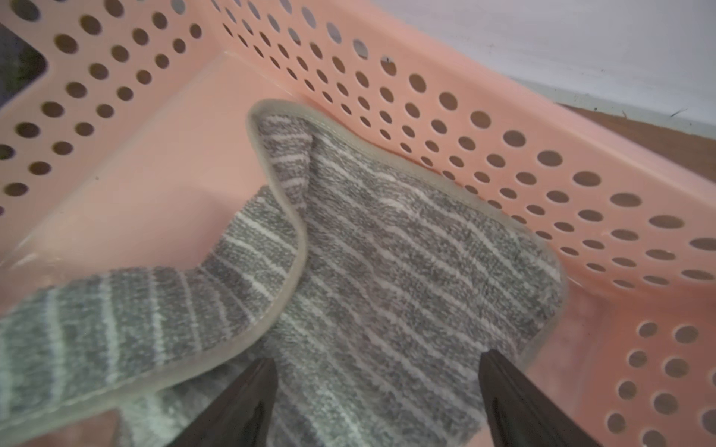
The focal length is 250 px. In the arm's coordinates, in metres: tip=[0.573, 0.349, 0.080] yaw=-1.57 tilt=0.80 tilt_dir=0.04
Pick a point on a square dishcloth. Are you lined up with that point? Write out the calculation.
Square dishcloth: pixel (407, 252)
Where the gripper would land if lowered vertically: (369, 356)
Gap right in the image ≈ 0.020 m
Gap up in the image ≈ 0.047 m
Image right, in the arm's axes = (cos(yaw), sin(yaw)) = (cos(-1.57), sin(-1.57)) = (0.001, -1.000)
Image up, in the arm's axes = (-sin(yaw), cos(yaw)) = (1.000, 0.001)
Move = gap right * image right + gap up * image up = 0.020 * (0.001, -1.000) + 0.047 * (1.000, 0.001) = (0.047, -0.020) m
Goal = tip + move = (0.573, 0.349) + (0.047, -0.020) = (0.620, 0.329) m
Length of the move = sqrt(0.047^2 + (-0.020)^2) = 0.051 m
Lined up (within 0.02 m)? 0.051 >= 0.02, so no
